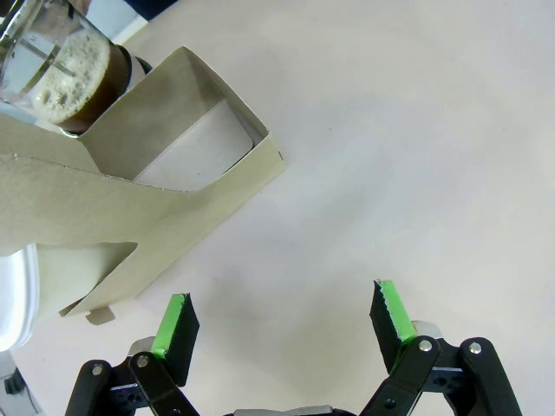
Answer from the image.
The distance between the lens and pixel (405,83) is 24 centimeters.
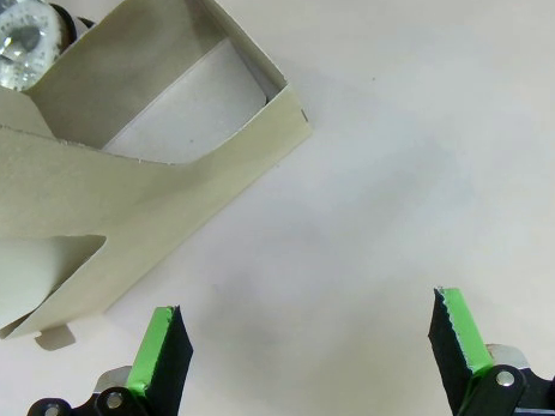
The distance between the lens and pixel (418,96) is 23 centimeters.
